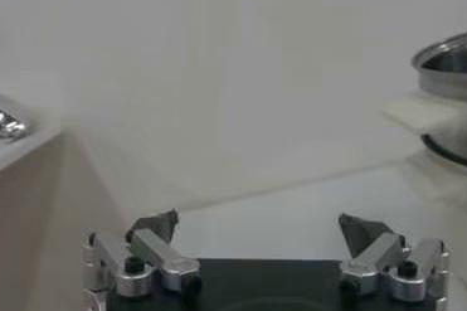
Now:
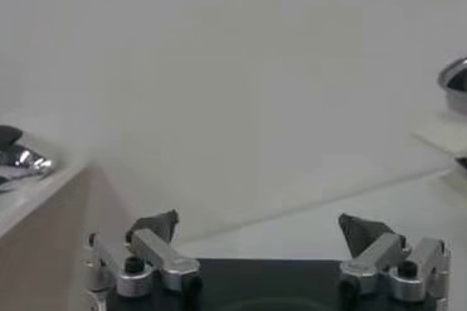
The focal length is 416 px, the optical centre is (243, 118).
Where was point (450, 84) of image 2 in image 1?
[423, 65]
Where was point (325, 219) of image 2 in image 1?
[301, 202]
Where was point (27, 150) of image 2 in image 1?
[0, 112]
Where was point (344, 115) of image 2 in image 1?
[323, 97]
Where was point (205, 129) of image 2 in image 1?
[183, 102]
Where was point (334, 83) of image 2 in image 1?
[315, 65]
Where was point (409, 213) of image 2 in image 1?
[380, 198]
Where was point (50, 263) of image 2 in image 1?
[20, 229]
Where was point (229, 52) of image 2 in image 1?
[212, 26]
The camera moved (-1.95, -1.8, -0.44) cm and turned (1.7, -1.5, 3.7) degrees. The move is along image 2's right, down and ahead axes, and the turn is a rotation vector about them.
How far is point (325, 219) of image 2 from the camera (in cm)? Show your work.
Same point in image 1: (301, 202)
Lens distortion: small
With the camera's turn undone = (301, 202) rotated by (-1.7, 1.5, -3.7) degrees = (318, 211)
Shift in y = 211 − 219 = -8 px, too small to triangulate
Estimated depth ≈ 67.1 cm
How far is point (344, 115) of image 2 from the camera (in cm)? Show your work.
Same point in image 1: (323, 97)
Lens distortion: small
With the camera's turn undone = (323, 97) rotated by (-1.7, 1.5, -3.7) degrees = (333, 104)
Shift in x = 333 − 344 = -11 px
Pixels from centre = 333 − 243 = 90 px
Depth = (focal length × move right − pixels from centre × move ahead) / shift = (416 × (-1.95) − 90 × (-0.44)) / (-11) = (-811.2 − (-39.6)) / (-11) = -771.6 / (-11) = 70.1 cm
